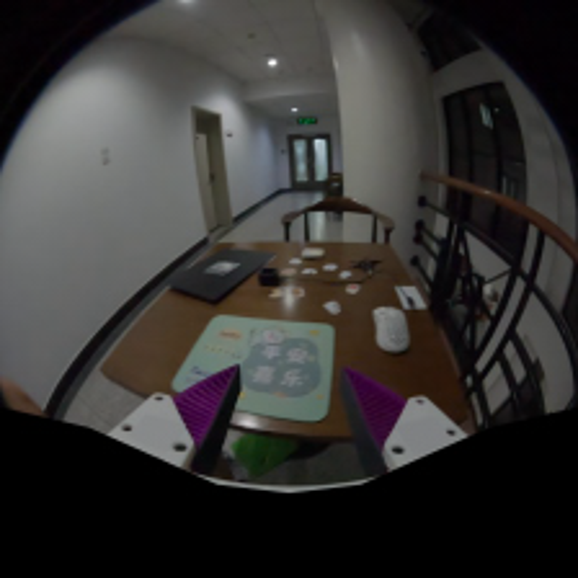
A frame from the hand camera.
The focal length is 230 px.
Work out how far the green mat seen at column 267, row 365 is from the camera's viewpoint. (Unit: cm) ~36.9 cm.
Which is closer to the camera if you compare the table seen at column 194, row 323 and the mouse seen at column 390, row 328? The mouse.
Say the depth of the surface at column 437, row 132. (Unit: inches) ~44.0 in.
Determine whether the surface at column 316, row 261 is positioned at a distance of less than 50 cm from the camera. No.
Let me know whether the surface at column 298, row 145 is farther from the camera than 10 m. No.
